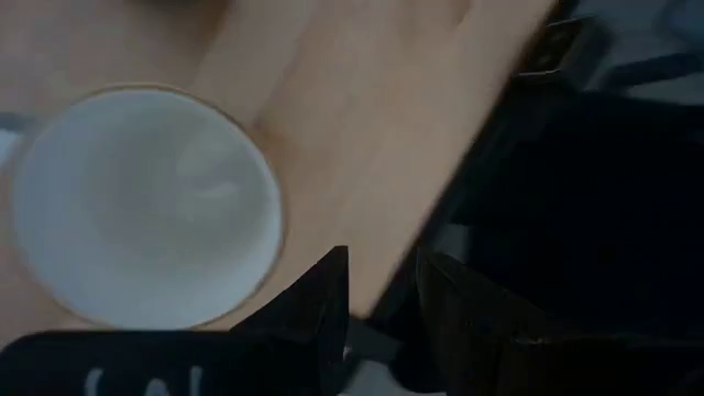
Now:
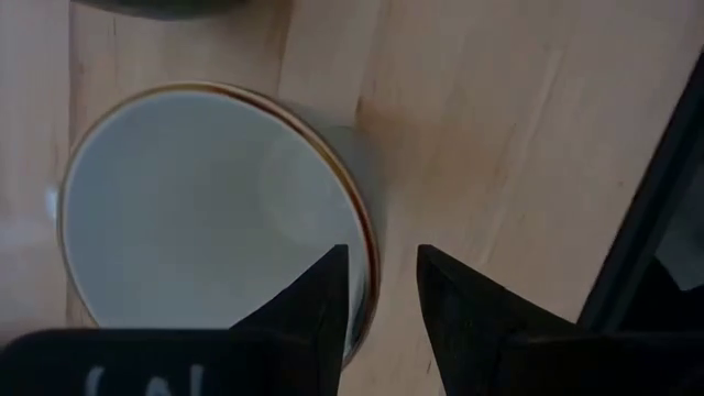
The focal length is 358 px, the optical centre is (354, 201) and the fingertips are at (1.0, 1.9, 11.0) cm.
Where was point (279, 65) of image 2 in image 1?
[199, 61]
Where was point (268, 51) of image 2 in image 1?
[197, 47]
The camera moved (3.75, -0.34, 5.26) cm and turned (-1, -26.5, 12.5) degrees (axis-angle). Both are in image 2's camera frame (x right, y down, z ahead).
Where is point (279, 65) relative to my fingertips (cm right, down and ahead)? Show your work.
Same point in image 1: (199, 61)
Lens distortion: small
Corrected for the turn = (199, 61) rotated by (1, 26.5, -12.5) degrees = (347, 84)
Parallax in x = 347 − 279 = 68 px
Pixels from centre = 347 − 354 = -7 px
Depth = (focal length × move right − pixels from centre × move ahead) ÷ parallax = (358 × 3.75 − (-7) × 5.26) ÷ 68 = (1342.5 − (-36.82)) ÷ 68 = 1379.32 ÷ 68 = 20.3 cm
Right of the camera = (x − centre x) × depth ÷ focal length = (279 − 354) × 20.3 ÷ 358 = -4.3 cm
Down from the camera = (y − centre y) × depth ÷ focal length = (65 − 201) × 20.3 ÷ 358 = -7.7 cm
Offset = (right, down, depth) − fingertips = (-4.3, -7.7, 20.3) − (1.0, 1.9, 11.0) = (-5.3, -9.6, 9.3) cm
Is that point where the fingertips would close? no
